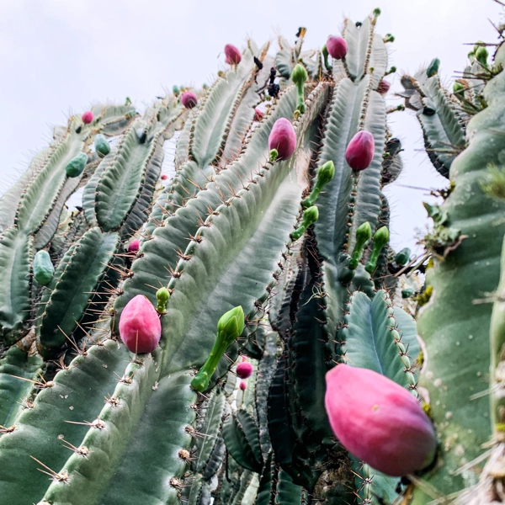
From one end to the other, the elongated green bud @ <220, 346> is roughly 118 millimetres.
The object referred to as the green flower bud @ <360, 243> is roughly 82 millimetres long.
